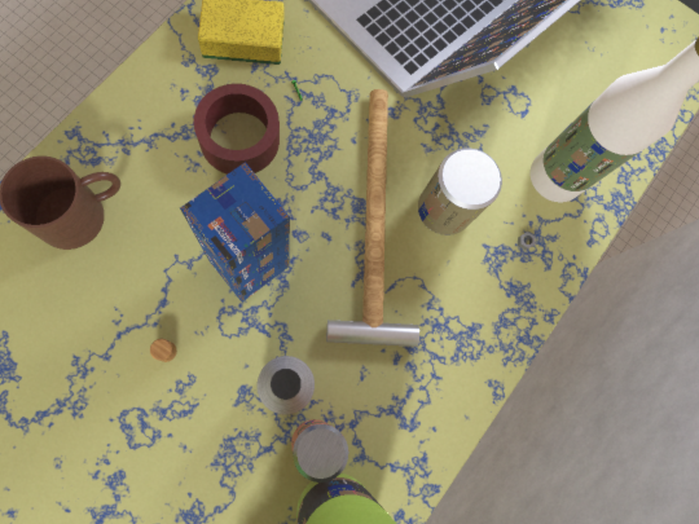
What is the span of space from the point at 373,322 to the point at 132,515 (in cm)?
34.6

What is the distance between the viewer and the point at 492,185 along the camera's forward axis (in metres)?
0.634

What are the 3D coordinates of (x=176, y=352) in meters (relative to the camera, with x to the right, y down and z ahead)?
(-0.205, 0.108, 0.656)

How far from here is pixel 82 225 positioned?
2.087ft

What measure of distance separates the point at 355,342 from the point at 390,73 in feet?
1.215

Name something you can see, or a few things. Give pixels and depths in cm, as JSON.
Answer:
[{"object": "bottle", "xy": [628, 117], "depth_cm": 57.0}, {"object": "box", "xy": [241, 230], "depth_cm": 49.8}, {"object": "mug", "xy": [51, 196], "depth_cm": 68.3}]

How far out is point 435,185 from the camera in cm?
64.6

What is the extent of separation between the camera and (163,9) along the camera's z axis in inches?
65.86

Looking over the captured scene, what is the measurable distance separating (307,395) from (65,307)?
319 millimetres

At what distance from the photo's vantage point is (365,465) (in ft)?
2.139

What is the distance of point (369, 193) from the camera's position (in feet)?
2.336

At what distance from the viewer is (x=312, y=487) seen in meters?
0.604

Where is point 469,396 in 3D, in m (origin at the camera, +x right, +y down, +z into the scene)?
(0.146, 0.165, 0.685)

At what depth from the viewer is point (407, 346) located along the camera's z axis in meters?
0.677
